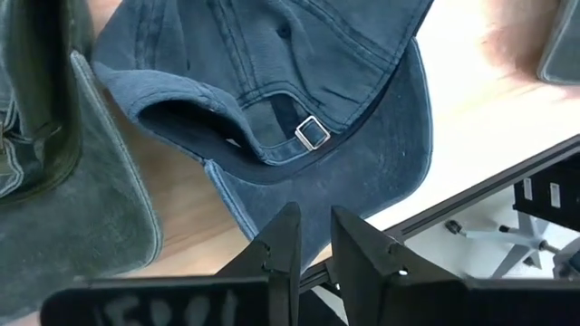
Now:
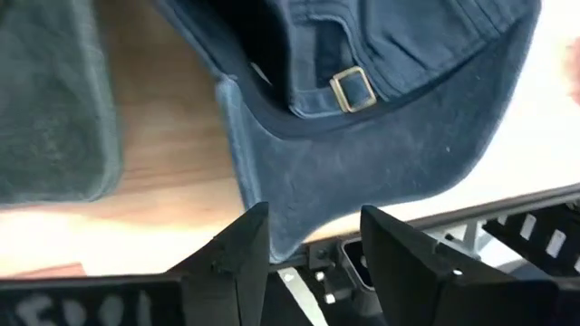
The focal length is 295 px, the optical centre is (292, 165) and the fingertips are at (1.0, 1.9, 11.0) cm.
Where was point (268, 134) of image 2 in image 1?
[252, 184]
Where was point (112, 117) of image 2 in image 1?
[149, 203]
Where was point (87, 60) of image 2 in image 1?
[129, 173]
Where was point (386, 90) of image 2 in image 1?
[335, 126]
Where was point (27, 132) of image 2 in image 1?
[99, 228]
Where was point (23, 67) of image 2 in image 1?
[92, 188]
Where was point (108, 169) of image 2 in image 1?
[154, 238]
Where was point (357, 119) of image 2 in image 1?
[324, 153]
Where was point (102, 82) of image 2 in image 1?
[140, 183]
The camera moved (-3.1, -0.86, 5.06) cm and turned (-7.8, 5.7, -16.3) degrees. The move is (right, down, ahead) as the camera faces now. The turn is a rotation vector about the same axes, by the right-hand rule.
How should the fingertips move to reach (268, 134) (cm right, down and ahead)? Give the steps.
In image 1: (252, 184)
Lens distortion: small
With the camera's turn undone = (252, 184) rotated by (7.8, -5.7, 16.3) degrees = (224, 128)
Disparity in x = 224 - 268 = -44 px
Pixels from centre = 224 - 292 = -68 px
Depth = (focal length × move right - pixels from centre × move ahead) / disparity = (295 × (-3.1) - (-68) × 5.06) / (-44) = (-914.5 - (-344.08)) / (-44) = -570.42 / (-44) = 13.0 cm
Right of the camera = (x - centre x) × depth / focal length = (268 - 292) × 13.0 / 295 = -1.1 cm
Down from the camera = (y - centre y) × depth / focal length = (134 - 165) × 13.0 / 295 = -1.4 cm
From the fingertips = (right, down, depth) - fingertips = (-1.1, -1.4, 13.0) - (1.0, 1.9, 11.0) = (-2.1, -3.3, 2.0) cm
Between the fingers? no
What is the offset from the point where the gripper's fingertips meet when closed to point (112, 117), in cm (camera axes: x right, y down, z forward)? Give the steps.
In image 1: (149, 203)
Lens distortion: small
With the camera's turn undone = (149, 203) rotated by (7.8, -5.7, 16.3) degrees = (111, 116)
Disparity in x = 111 - 112 = -1 px, too small to triangulate
Depth by eye ≈ 10.5 cm
Right of the camera = (x - centre x) × depth / focal length = (112 - 292) × 10.5 / 295 = -6.4 cm
Down from the camera = (y - centre y) × depth / focal length = (117 - 165) × 10.5 / 295 = -1.7 cm
From the fingertips = (right, down, depth) - fingertips = (-6.4, -1.7, 10.5) - (1.0, 1.9, 11.0) = (-7.4, -3.6, -0.5) cm
Between the fingers? no
